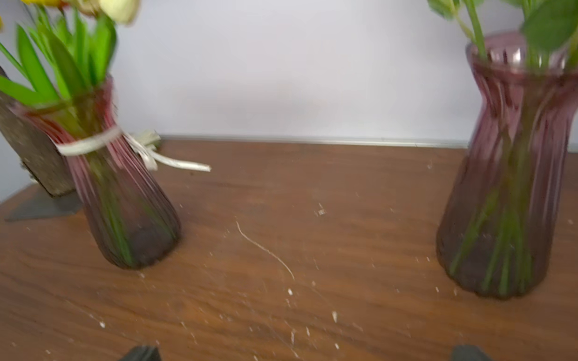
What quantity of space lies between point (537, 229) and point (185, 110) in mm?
686

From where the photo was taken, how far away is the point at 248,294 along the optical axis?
36.3 cm

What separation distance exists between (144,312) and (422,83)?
515 millimetres

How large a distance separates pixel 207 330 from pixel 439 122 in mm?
476

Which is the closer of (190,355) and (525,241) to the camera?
(525,241)

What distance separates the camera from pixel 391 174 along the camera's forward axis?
0.507 m

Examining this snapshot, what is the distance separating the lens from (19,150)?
22.28 inches

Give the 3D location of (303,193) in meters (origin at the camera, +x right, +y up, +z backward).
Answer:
(0.025, -0.020, -0.507)

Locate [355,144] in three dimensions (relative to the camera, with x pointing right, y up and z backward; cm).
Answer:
(12.9, 6.4, -60.6)

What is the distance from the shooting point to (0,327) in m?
0.386

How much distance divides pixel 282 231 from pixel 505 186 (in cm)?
27.0

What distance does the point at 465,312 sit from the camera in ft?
0.992

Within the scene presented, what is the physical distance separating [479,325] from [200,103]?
0.640 meters

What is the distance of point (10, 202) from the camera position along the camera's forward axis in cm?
65.6

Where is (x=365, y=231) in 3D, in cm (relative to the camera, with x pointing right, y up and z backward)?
(10.2, -6.4, -41.3)

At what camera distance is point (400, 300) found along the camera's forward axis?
325 millimetres

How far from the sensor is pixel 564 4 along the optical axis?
0.166 metres

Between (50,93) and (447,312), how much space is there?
46.2 centimetres

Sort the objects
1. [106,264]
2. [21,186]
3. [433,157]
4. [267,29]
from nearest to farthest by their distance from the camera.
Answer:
[106,264] → [433,157] → [267,29] → [21,186]

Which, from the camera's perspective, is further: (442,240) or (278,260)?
(278,260)

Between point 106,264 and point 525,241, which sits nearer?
point 525,241

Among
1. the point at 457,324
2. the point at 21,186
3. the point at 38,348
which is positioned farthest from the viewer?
the point at 21,186

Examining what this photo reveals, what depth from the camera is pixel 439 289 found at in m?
0.328
